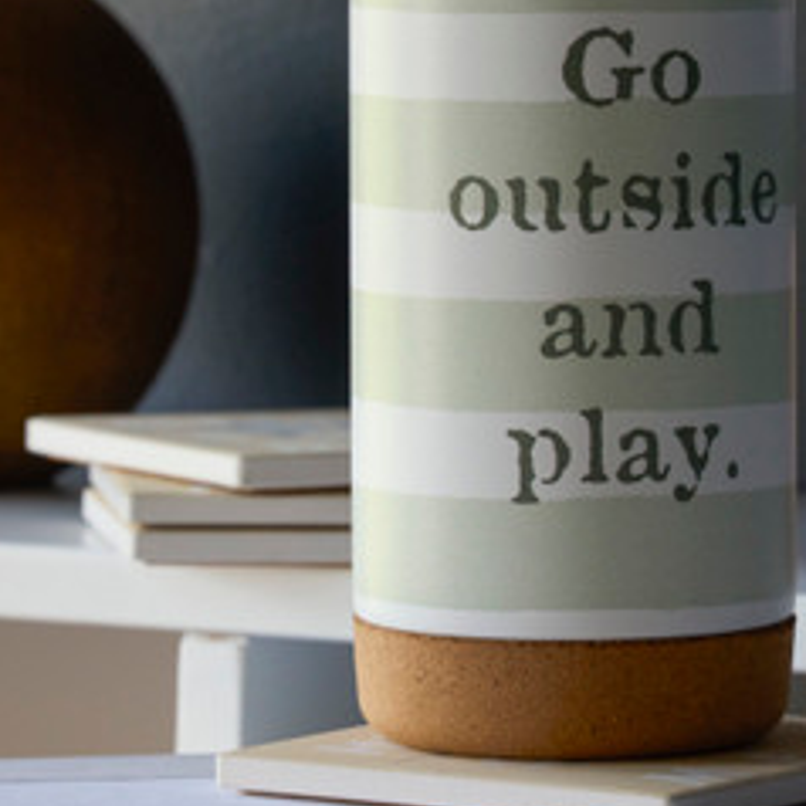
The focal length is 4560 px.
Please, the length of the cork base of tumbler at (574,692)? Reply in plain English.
I'd say 2.9 inches.

